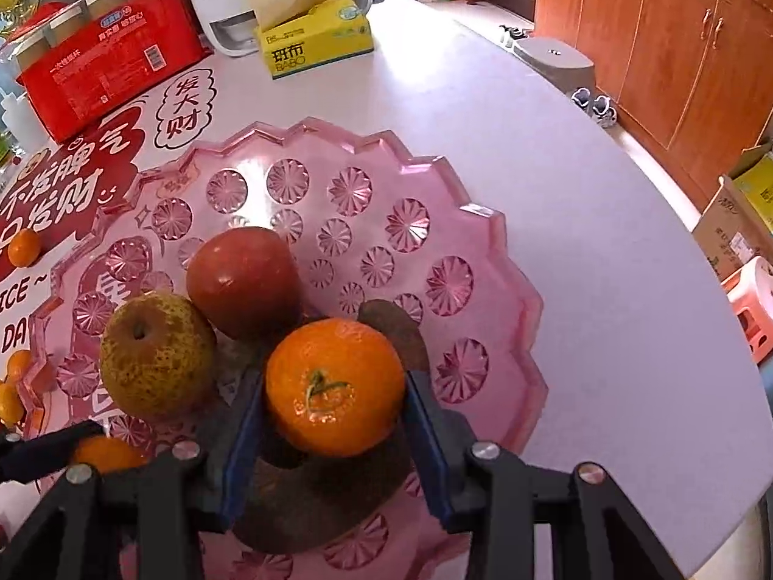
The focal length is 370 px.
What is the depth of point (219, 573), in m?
0.117
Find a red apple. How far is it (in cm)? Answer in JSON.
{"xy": [244, 280], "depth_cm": 17.6}
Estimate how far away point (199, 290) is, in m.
0.184
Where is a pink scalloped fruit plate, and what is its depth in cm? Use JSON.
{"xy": [485, 253], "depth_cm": 16.0}
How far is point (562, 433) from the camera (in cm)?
16.5
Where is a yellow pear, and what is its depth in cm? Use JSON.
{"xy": [156, 353], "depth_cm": 16.3}
